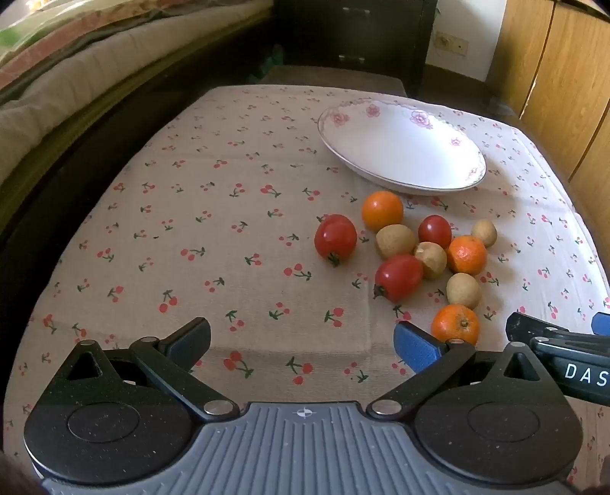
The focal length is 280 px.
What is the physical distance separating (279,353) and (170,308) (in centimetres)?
8.2

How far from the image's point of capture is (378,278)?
18.6cm

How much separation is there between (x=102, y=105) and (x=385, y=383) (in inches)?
15.97

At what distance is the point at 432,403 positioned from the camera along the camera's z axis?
0.057 metres

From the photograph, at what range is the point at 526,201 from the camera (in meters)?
0.265

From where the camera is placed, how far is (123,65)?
24.4 centimetres

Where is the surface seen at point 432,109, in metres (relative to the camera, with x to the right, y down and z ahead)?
(0.213, -0.246, 0.392)

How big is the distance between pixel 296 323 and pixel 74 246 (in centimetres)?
21.6

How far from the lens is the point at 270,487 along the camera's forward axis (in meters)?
0.038

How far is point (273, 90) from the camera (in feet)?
1.350

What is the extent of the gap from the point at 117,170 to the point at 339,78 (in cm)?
43.3

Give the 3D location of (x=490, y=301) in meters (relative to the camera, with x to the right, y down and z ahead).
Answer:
(0.150, 0.036, 0.193)

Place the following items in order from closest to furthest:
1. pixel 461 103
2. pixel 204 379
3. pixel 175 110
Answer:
pixel 204 379 < pixel 175 110 < pixel 461 103

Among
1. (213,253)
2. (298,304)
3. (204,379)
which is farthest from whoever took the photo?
(213,253)

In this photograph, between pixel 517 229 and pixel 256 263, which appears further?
pixel 517 229

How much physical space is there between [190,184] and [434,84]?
1.441m

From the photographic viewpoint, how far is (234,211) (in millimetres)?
237

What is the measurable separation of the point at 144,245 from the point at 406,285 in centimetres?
20.4

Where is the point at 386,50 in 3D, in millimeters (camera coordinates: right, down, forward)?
(304, -762, 816)

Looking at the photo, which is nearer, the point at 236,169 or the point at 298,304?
the point at 298,304

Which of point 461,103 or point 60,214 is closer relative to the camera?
point 60,214

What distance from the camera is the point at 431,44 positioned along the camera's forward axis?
101.8 centimetres

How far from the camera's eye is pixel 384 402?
0.062m
